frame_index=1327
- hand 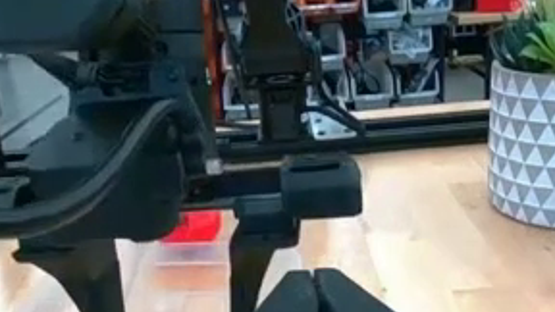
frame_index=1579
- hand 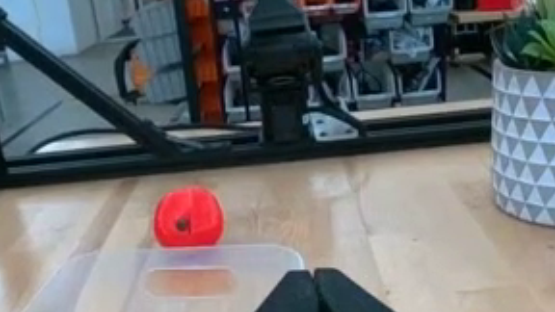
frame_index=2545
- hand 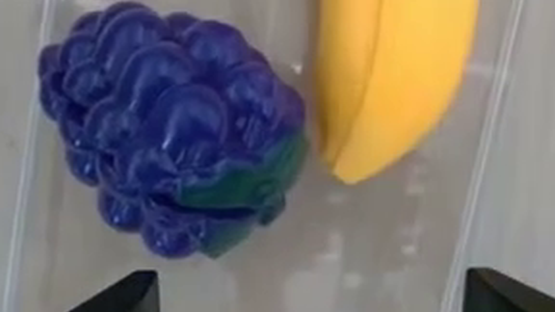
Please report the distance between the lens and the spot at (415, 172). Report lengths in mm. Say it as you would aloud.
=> One hundred sixty-six millimetres.
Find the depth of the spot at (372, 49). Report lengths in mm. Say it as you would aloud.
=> One hundred thirty-two millimetres.
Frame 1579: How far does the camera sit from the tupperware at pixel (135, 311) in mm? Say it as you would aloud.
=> Four hundred forty-nine millimetres.
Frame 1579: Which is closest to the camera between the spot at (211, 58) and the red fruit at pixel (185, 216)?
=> The red fruit at pixel (185, 216).
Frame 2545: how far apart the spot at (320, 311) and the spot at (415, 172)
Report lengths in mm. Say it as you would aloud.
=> Forty-five millimetres.
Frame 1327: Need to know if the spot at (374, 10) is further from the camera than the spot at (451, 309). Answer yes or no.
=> Yes.
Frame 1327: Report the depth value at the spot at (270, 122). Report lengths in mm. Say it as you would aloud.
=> Seven hundred twenty-six millimetres.
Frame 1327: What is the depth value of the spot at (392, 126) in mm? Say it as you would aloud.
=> Seven hundred seventy-two millimetres.
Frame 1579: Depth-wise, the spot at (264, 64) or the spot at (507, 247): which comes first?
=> The spot at (507, 247).
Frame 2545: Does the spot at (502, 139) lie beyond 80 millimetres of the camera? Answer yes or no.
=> Yes.
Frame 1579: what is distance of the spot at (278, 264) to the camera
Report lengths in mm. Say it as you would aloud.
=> Four hundred ninety-seven millimetres.
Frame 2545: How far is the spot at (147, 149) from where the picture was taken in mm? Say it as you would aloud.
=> One hundred eleven millimetres.
